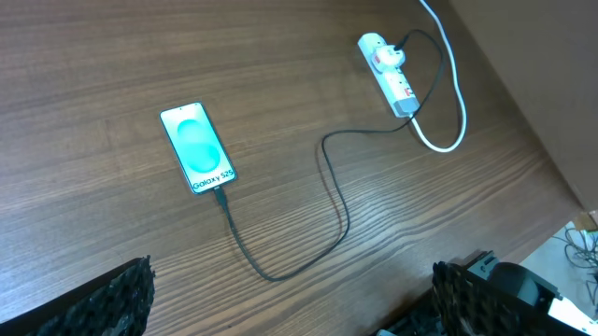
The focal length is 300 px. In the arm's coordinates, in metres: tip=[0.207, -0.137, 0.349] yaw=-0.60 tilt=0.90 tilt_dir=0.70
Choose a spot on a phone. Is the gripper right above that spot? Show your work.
Phone: at (204, 161)
Where the gripper would land: (213, 289)
Gap right in the picture ≈ -0.035 m
Gap up in the picture ≈ 0.182 m
Picture right, in the arm's axes = (cos(yaw), sin(yaw)) = (cos(-0.60), sin(-0.60)) = (0.825, -0.565)
Picture up, in the arm's axes = (-sin(yaw), cos(yaw)) = (0.565, 0.825)
Move = gap right · picture right + gap up · picture up = -0.035 · (0.825, -0.565) + 0.182 · (0.565, 0.825) = (0.074, 0.170) m
New position = tip + move = (0.207, -0.137) + (0.074, 0.170) = (0.281, 0.033) m
Length of the move = √(0.074² + 0.170²) = 0.185 m
Lined up (within 0.02 m)? 0.185 ≥ 0.02, so no
